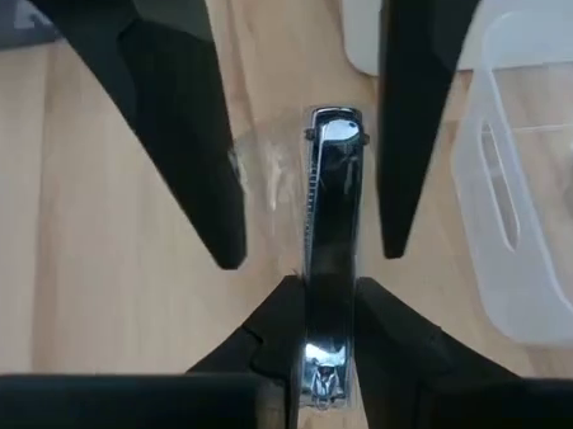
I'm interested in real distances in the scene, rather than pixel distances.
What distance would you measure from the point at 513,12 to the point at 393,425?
0.227 meters

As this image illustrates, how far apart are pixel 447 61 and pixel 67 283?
23.0cm

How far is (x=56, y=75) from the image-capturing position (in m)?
0.294

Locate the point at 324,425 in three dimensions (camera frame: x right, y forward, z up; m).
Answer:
(0.018, 0.193, -0.100)

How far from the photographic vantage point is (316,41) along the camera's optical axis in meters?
0.283

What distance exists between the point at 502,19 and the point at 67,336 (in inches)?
11.36

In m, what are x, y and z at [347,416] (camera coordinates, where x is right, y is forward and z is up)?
(0.029, 0.193, -0.096)

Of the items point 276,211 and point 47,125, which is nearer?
point 276,211

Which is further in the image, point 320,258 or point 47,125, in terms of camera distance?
point 47,125

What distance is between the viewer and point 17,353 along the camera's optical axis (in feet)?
0.722

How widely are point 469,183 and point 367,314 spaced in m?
0.177

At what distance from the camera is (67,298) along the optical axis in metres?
0.229

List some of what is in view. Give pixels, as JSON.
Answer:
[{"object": "clear tray", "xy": [553, 182]}, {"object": "clear wrapper", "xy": [325, 232]}]

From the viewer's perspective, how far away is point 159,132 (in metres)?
0.083

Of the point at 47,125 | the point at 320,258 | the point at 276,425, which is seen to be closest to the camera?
the point at 276,425

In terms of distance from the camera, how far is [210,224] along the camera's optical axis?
90mm

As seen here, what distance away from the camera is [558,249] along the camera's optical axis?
0.701 ft

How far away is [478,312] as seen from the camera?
20.5cm
